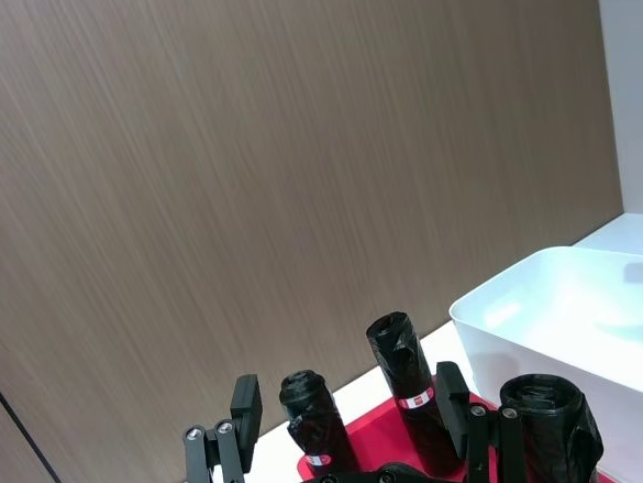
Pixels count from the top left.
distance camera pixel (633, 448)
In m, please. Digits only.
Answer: 0.324
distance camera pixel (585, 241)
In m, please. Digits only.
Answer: 0.768
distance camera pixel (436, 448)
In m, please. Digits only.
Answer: 0.403
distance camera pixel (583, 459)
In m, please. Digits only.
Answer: 0.251
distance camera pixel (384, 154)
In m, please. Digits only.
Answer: 0.595
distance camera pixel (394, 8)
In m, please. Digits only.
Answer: 0.571
